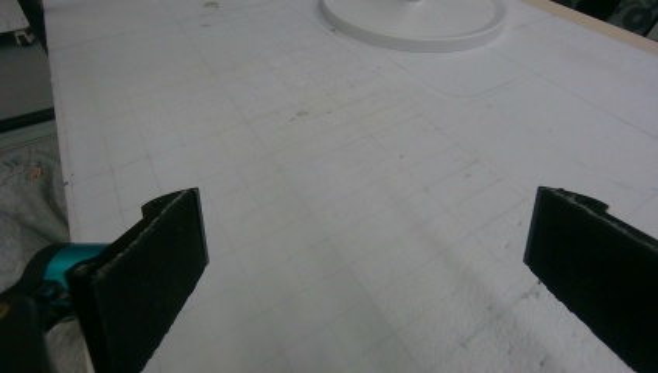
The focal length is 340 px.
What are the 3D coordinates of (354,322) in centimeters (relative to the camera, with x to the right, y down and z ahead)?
(1.2, 6.4, 15.8)

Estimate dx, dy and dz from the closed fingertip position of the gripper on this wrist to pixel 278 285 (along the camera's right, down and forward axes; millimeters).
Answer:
(-34, 43, 58)

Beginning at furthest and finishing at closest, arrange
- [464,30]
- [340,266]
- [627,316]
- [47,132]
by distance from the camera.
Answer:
1. [47,132]
2. [464,30]
3. [340,266]
4. [627,316]

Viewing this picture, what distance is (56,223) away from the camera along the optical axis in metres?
0.301

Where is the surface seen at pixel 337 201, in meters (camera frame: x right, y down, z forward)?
(0.005, 0.009, 0.205)

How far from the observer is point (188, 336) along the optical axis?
0.502ft

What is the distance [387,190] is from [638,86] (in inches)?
10.24

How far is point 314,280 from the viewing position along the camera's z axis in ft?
0.563

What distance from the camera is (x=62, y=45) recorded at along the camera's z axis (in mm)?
329

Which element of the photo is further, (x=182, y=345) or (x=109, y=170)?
(x=109, y=170)

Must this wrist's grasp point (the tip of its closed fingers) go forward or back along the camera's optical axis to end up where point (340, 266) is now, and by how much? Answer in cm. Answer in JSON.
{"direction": "forward", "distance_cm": 6.4}

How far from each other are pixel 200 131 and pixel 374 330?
181 mm

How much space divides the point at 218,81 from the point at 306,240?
177 millimetres

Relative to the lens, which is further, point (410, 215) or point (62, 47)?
point (62, 47)

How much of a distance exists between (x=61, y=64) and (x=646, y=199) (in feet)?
1.533

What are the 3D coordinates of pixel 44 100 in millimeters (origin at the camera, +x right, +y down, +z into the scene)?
(-1122, -338, 1321)

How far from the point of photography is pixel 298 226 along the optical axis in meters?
0.193

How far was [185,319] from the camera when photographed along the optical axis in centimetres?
15.8

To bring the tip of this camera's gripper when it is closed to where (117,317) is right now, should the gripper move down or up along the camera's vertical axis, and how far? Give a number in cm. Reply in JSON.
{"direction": "down", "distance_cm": 1.6}

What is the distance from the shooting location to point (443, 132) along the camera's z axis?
0.248m

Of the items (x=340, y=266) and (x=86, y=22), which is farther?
(x=86, y=22)

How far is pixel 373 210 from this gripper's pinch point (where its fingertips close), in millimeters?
90

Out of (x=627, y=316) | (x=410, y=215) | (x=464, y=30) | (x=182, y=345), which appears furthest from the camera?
(x=464, y=30)

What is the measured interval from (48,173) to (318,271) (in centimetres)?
32.7

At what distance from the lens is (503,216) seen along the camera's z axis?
7.79 inches

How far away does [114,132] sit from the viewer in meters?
0.245

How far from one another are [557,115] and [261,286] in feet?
0.836
